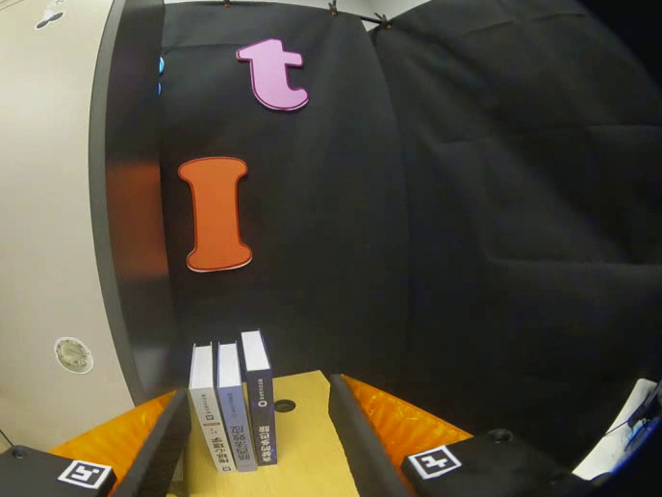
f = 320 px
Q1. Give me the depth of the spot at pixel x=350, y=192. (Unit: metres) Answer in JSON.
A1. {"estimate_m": 0.774}

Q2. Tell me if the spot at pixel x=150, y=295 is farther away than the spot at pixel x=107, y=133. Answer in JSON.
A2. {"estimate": true}

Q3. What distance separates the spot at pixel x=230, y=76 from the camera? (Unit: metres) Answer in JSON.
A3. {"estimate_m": 0.621}

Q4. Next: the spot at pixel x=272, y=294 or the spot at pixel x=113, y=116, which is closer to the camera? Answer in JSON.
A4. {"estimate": "spot at pixel x=113, y=116"}

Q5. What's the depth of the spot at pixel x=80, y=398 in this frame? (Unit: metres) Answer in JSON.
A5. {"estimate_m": 0.198}

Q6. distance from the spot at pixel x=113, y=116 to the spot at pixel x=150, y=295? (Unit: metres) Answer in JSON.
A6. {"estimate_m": 0.253}

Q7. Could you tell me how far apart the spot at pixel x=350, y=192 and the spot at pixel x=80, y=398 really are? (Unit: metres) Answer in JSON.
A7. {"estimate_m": 0.734}

